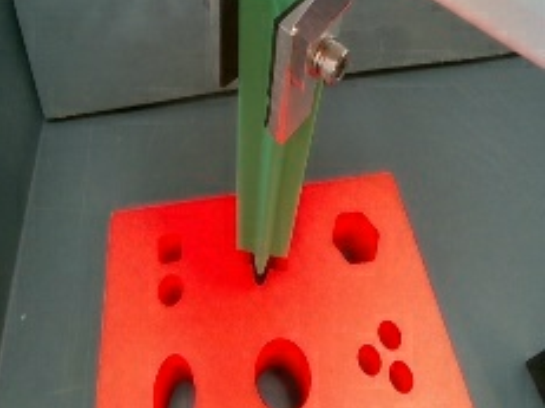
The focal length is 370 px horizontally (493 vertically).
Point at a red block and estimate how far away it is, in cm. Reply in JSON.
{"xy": [352, 314], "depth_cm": 24.9}
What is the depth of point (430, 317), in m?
0.25
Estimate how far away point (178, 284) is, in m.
0.27
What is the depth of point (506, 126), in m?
0.39
